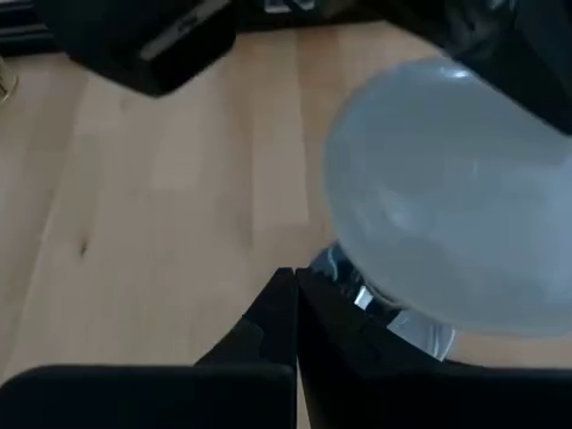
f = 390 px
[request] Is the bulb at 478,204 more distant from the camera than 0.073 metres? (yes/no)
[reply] Yes.
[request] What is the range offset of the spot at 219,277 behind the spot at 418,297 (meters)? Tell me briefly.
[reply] 0.141 metres behind.
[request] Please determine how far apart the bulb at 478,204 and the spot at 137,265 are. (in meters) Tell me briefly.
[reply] Somewhere around 0.235 metres.
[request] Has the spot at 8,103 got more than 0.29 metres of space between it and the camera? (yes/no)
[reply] Yes.
